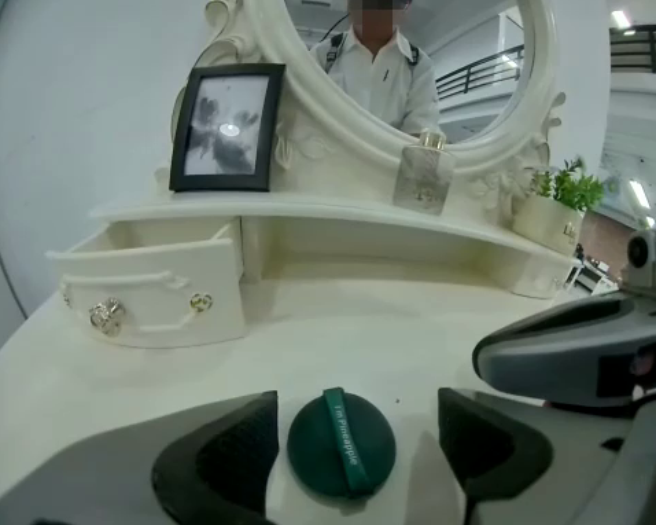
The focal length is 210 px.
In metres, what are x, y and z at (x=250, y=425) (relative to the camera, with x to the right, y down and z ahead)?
(-0.035, 0.067, 0.071)

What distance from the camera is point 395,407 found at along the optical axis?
10.6cm

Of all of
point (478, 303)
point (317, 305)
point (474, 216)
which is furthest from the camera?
point (474, 216)

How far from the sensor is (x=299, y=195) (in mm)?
234

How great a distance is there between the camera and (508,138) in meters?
0.25

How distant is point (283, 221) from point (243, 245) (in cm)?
10.5

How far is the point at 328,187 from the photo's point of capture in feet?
0.95

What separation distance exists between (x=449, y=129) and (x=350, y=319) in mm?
4381

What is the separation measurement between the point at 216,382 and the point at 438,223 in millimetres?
240

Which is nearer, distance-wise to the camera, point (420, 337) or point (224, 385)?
point (224, 385)

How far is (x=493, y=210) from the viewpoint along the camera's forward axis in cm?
31.3

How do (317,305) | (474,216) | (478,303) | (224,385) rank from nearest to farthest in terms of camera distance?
(224,385), (317,305), (478,303), (474,216)

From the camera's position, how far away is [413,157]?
21.3cm

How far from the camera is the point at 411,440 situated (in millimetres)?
86

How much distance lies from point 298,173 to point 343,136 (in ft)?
0.25

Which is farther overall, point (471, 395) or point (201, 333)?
point (201, 333)

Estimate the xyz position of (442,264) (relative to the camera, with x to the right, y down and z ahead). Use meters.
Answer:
(0.209, 0.000, 0.344)

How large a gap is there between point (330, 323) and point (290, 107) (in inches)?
10.49

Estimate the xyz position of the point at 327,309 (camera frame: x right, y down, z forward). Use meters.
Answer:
(-0.001, 0.046, 0.196)

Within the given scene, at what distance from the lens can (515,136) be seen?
0.810ft

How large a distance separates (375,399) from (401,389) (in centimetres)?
2.1

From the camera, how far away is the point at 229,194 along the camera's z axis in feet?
0.67

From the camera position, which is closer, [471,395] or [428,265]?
[471,395]
